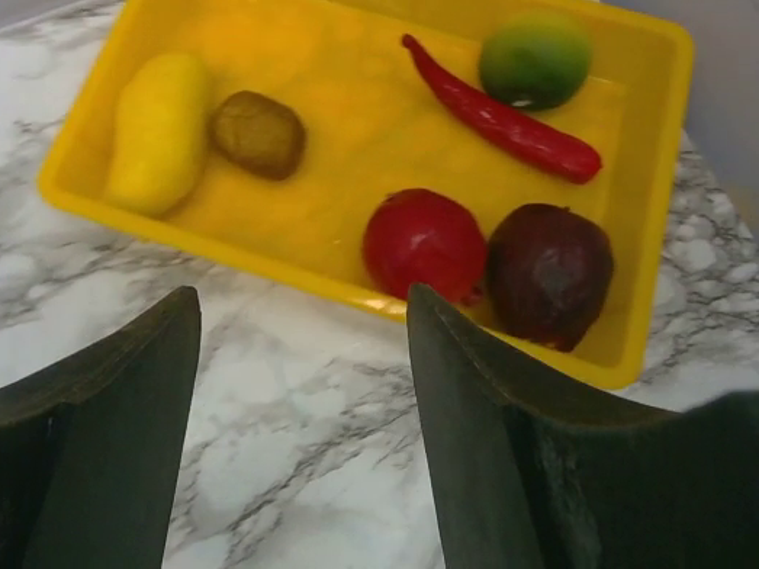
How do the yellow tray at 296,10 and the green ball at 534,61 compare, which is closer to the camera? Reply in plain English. In the comparison between the yellow tray at 296,10 and the green ball at 534,61, the closer to the camera is the green ball.
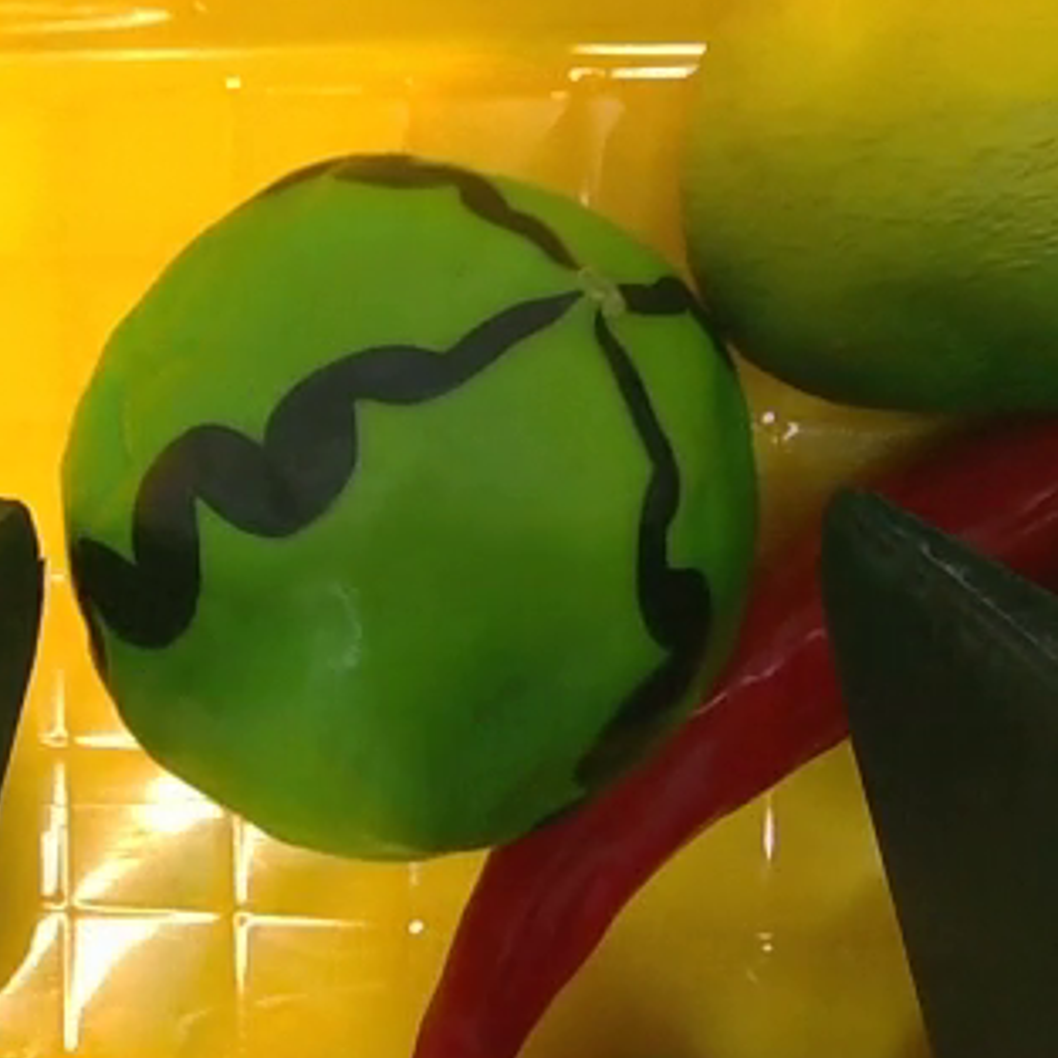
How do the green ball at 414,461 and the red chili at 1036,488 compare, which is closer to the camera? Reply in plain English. In the comparison between the green ball at 414,461 and the red chili at 1036,488, the closer to the camera is the green ball.
